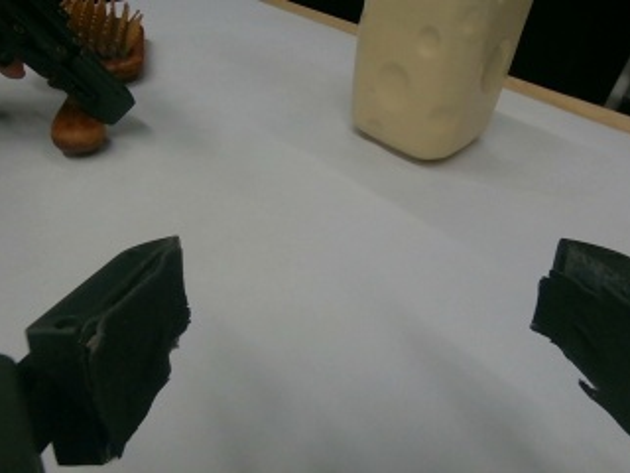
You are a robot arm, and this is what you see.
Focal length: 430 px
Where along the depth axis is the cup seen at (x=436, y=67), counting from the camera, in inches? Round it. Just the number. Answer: 10
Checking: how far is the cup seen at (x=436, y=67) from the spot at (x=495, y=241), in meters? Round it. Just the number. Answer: 0.10
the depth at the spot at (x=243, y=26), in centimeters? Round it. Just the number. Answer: 49
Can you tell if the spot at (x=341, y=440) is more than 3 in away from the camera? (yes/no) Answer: Yes
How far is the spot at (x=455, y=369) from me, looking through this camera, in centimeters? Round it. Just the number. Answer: 17
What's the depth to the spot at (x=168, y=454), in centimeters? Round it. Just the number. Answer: 14
